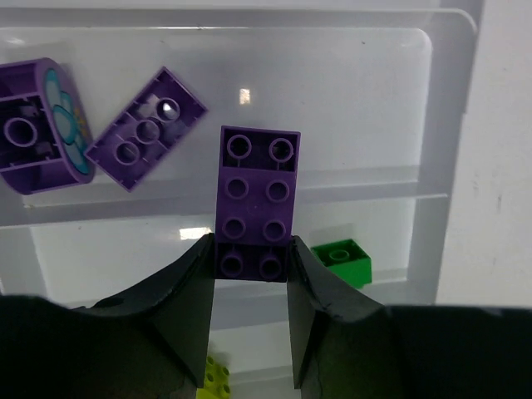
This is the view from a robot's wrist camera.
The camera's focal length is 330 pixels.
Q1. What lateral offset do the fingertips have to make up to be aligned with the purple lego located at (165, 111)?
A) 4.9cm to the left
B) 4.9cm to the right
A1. A) 4.9cm to the left

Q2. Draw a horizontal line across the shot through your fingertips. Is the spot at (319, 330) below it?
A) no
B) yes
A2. B) yes

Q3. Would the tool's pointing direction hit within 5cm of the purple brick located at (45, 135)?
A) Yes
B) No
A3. B) No

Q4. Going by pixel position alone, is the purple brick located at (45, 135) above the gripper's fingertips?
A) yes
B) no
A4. A) yes

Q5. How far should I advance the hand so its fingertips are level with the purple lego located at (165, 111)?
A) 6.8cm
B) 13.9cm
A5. A) 6.8cm

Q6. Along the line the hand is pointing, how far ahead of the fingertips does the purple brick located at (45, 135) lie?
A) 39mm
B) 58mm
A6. A) 39mm

